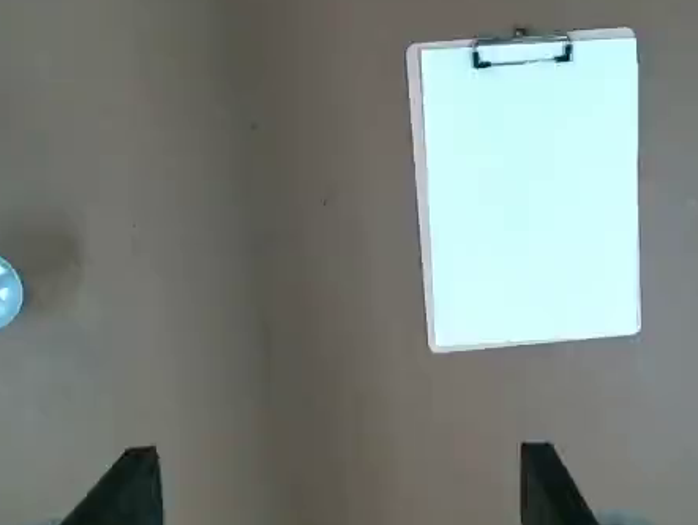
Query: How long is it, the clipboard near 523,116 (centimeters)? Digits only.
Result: 31.5
